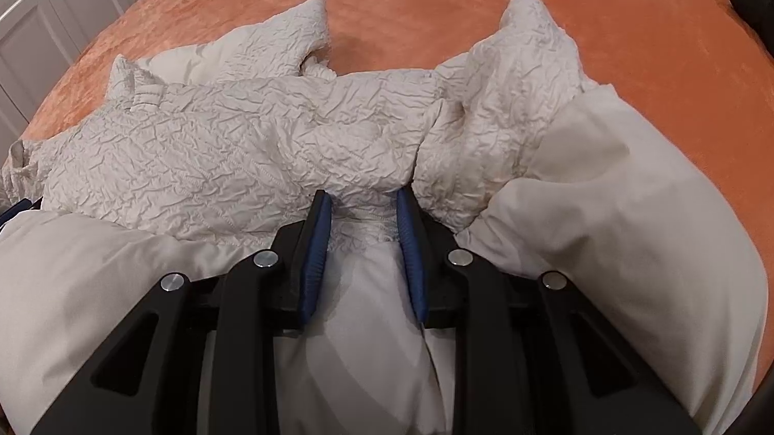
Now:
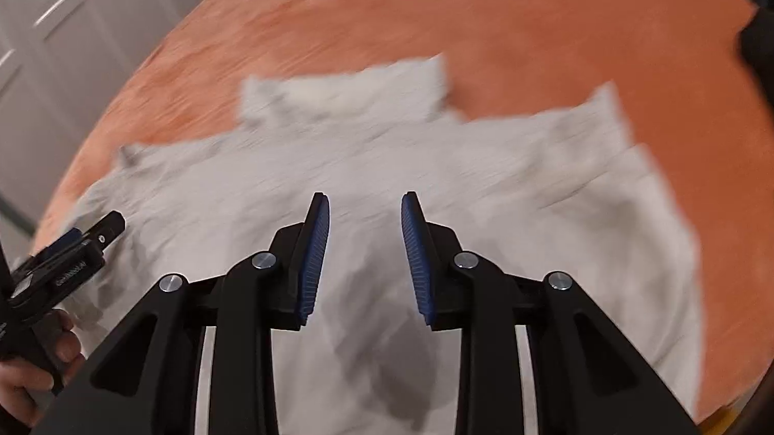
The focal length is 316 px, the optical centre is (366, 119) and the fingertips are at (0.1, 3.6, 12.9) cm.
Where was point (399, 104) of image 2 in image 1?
[257, 62]
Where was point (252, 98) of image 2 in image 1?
[113, 77]
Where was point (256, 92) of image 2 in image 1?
[116, 69]
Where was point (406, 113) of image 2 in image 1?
[263, 71]
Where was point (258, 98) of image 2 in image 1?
[116, 75]
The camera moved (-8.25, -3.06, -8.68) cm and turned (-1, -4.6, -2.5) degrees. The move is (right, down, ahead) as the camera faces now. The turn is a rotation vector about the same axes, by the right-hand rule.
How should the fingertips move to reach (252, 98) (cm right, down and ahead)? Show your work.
Same point in image 1: (113, 77)
Lens distortion: too large to triangulate
Depth ≈ 31.4 cm
Right of the camera ≈ -11.9 cm
Down from the camera ≈ -2.2 cm
Offset = (right, down, depth) - fingertips = (-11.9, -2.2, 31.4) - (0.1, 3.6, 12.9) = (-12.0, -5.8, 18.5) cm
Between the fingers? no
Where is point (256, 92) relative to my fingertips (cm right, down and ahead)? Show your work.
Same point in image 1: (116, 69)
Lens distortion: too large to triangulate
Depth ≈ 31.8 cm
Right of the camera ≈ -11.6 cm
Down from the camera ≈ -2.9 cm
Offset = (right, down, depth) - fingertips = (-11.6, -2.9, 31.8) - (0.1, 3.6, 12.9) = (-11.7, -6.5, 18.9) cm
Between the fingers? no
